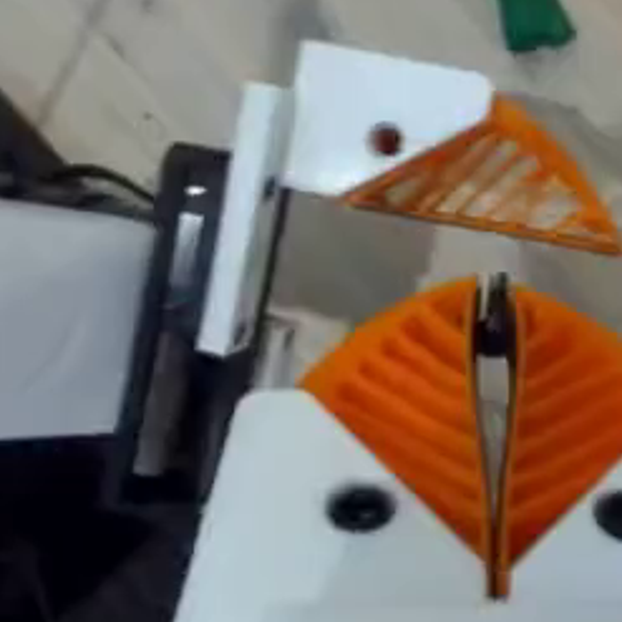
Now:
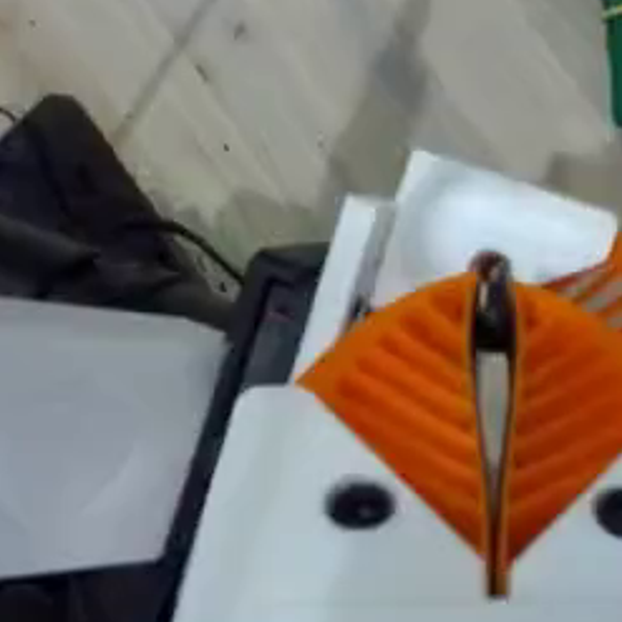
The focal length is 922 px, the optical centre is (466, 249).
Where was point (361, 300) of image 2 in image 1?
[272, 183]
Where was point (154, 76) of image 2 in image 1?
[69, 57]
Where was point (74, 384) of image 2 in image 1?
[10, 275]
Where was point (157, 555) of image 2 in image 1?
[107, 437]
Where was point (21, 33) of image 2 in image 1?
out of view
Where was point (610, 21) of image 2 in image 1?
out of view
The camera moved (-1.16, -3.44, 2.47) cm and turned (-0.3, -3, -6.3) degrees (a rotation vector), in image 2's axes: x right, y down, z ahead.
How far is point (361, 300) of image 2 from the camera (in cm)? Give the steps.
In image 1: (272, 183)
Lens distortion: small
With the camera's turn undone = (272, 183) rotated by (0.3, 3, 6.3) degrees = (330, 161)
Shift in y = 161 - 300 = -139 px
Pixels from centre = 161 - 249 = -88 px
Depth = (focal length × move down - pixels from centre × move ahead) / shift = (922 × (-3.44) - (-88) × 2.47) / (-139) = (-3171.68 - (-217.36)) / (-139) = -2954.32 / (-139) = 21.3 cm
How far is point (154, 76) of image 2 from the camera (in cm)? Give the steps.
In image 1: (69, 57)
Lens distortion: small
With the camera's turn undone = (69, 57) rotated by (0.3, 3, 6.3) degrees = (148, 17)
Shift in y = 17 - 76 = -59 px
Pixels from centre = 17 - 249 = -232 px
Depth = (focal length × move down - pixels from centre × move ahead) / shift = (922 × (-3.44) - (-232) × 2.47) / (-59) = (-3171.68 - (-573.04)) / (-59) = -2598.64 / (-59) = 44.0 cm
